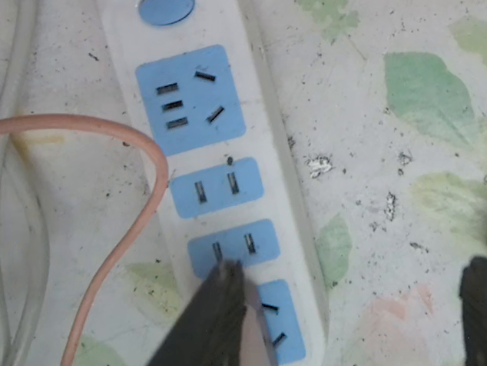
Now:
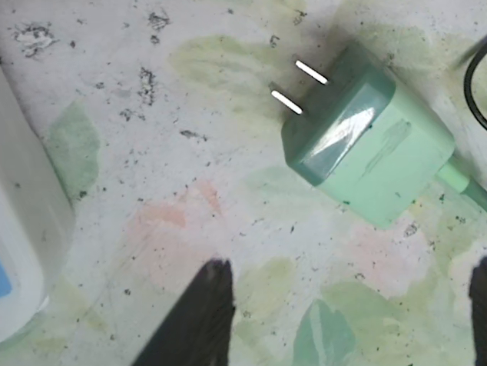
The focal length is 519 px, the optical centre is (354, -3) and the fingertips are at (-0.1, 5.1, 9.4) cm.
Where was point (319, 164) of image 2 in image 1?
out of view
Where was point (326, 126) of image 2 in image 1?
out of view
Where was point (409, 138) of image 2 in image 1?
out of view
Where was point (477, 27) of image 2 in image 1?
out of view
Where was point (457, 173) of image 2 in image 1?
out of view
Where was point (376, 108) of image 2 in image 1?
out of view
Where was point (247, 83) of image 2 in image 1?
[463, 210]
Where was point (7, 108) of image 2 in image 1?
[303, 216]
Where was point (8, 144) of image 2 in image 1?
[307, 245]
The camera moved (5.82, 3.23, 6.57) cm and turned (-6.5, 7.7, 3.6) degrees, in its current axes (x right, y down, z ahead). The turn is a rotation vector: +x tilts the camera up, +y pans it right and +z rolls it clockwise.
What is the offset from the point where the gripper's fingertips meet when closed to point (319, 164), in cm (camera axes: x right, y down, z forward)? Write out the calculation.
Match in image 1: out of view, so can't triangulate
Depth ≈ 16.3 cm
Right of the camera ≈ -1.1 cm
Down from the camera ≈ 4.9 cm
Offset = (right, down, depth) - fingertips = (-1.1, 4.9, 16.3) - (-0.1, 5.1, 9.4) = (-1.0, -0.2, 6.9) cm
Is that point where the fingertips would close? no
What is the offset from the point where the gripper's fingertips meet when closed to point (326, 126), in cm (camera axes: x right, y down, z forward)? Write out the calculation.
Match in image 1: out of view, so can't triangulate
Depth ≈ 16.1 cm
Right of the camera ≈ -0.9 cm
Down from the camera ≈ 3.7 cm
Offset = (right, down, depth) - fingertips = (-0.9, 3.7, 16.1) - (-0.1, 5.1, 9.4) = (-0.8, -1.4, 6.7) cm
Is that point where the fingertips would close? no
